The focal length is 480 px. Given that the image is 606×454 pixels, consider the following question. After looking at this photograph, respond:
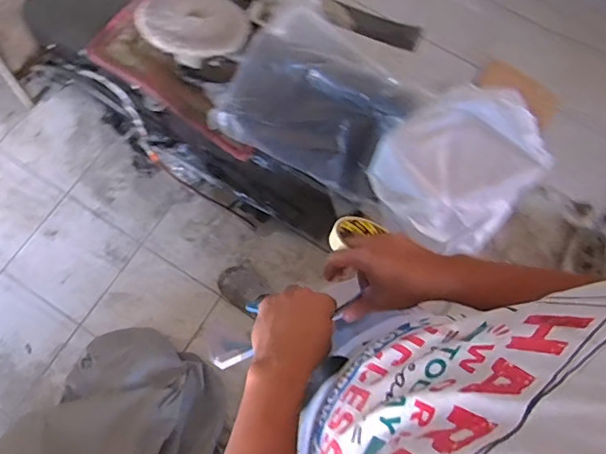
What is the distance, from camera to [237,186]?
147.1cm

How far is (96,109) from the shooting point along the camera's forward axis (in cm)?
160.7

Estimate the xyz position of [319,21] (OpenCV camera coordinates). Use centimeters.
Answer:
(3.6, -48.2, 112.0)

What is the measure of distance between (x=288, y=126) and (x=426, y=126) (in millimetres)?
318

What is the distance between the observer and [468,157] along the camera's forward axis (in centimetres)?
93.9

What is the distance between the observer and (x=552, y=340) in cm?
29.2

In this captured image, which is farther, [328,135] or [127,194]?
[127,194]

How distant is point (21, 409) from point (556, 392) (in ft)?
4.918

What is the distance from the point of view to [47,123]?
1.573 meters

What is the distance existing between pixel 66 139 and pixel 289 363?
4.703 feet

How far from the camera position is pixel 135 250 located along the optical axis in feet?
4.918

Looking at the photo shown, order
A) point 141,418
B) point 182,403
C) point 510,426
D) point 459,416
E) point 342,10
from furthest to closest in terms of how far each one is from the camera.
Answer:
1. point 342,10
2. point 182,403
3. point 141,418
4. point 459,416
5. point 510,426

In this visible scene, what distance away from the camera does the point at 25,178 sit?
1.526 metres

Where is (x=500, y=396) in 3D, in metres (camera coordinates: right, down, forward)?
(0.109, 0.094, 0.276)

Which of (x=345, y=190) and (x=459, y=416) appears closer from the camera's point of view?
(x=459, y=416)

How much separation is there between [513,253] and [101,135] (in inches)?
58.46

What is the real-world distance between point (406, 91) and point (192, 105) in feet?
1.704

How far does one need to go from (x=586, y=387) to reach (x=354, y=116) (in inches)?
35.69

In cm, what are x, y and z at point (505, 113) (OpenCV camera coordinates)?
(38.6, -21.7, 94.8)

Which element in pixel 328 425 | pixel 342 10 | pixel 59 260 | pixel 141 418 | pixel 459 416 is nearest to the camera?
pixel 459 416

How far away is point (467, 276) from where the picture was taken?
1.721ft

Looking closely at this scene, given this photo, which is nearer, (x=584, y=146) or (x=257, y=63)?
(x=257, y=63)

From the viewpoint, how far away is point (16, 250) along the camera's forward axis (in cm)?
146.0
